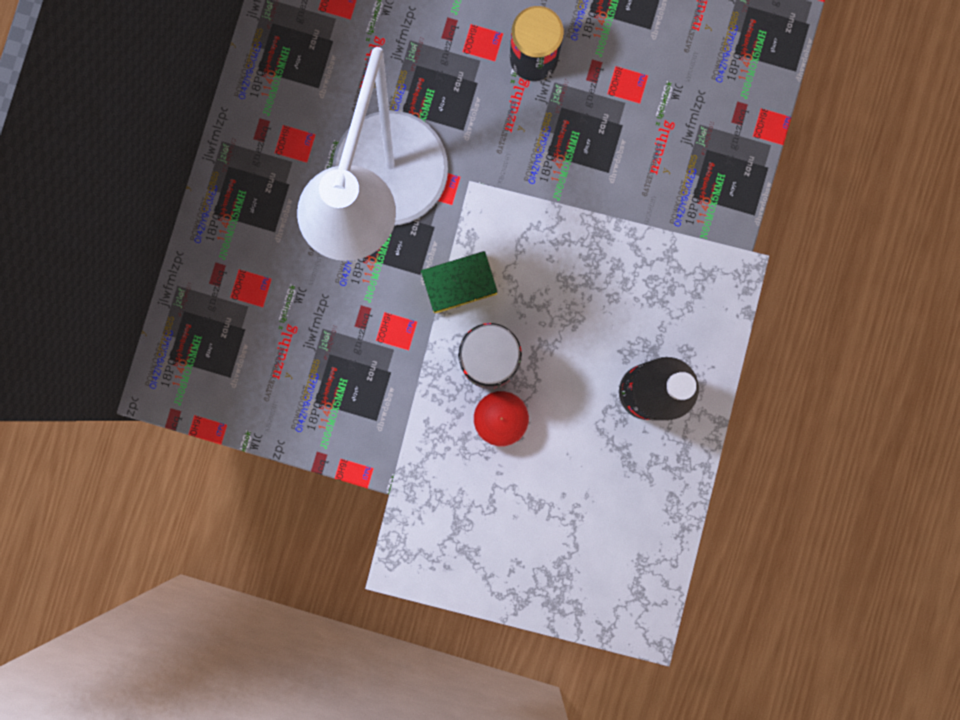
In this image, the depth of the sponge at pixel (459, 282) is roughly 1.6 meters.
In this image, the depth of the jar at pixel (489, 355) is roughly 1.5 meters.
In this image, the depth of the bottle at pixel (659, 389) is roughly 1.4 meters.
In this image, the depth of pixel (741, 415) is roughly 2.5 meters.
In this image, the depth of the can at pixel (535, 43) is roughly 1.6 meters.
In this image, the depth of pixel (899, 465) is roughly 2.5 meters.
The z-distance from the camera to pixel (441, 169) is 1.7 meters.
Along the camera's viewing axis, pixel (890, 499) is 2.5 meters out.
